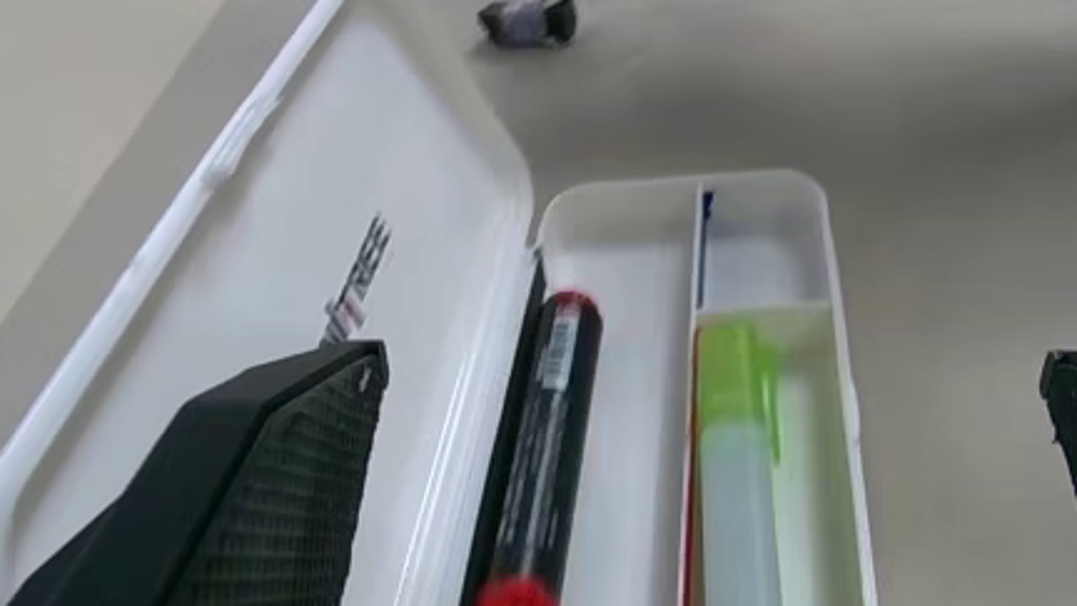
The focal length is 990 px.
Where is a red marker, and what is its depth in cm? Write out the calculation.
Location: (517, 602)
Endpoints: (499, 519), (570, 531)
Apparent span = sqrt((570 - 499)^2 + (531 - 519)^2) = 72 px
Real span: about 1.6 cm
Depth = focal length * real span / apparent span = 990 * 1.6 / 72 = 22.0 cm
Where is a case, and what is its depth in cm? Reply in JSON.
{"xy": [357, 203], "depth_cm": 21.4}
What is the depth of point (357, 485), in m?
0.094
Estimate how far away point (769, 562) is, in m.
0.199
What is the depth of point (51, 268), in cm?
33.7
